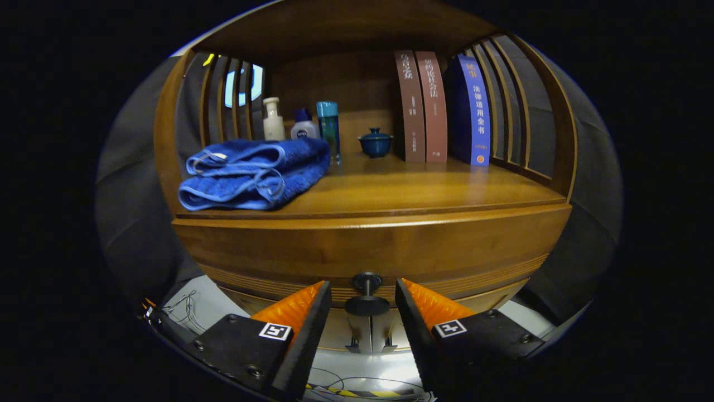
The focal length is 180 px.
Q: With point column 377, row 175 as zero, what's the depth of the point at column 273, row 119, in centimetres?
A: 6.6
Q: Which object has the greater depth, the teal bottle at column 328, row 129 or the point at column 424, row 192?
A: teal bottle
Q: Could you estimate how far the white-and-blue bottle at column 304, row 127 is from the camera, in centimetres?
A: 32.6
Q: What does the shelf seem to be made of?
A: It seems to be made of varnished wood.
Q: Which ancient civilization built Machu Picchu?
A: Machu Picchu was built by the Inca.
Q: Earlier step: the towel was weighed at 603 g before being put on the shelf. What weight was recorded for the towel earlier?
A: The towel's recorded weight was 603 g.
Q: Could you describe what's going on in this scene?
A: A two-jawed gripper with orange inner pads is facing a wooden cabinet with an open shelf. The shelf holds a folded blue towel, some bottles, a small lidded vessel and several thick books. The edges of the round, wide-angle view are dark.
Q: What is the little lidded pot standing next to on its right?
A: It is standing next to a thick brown book.
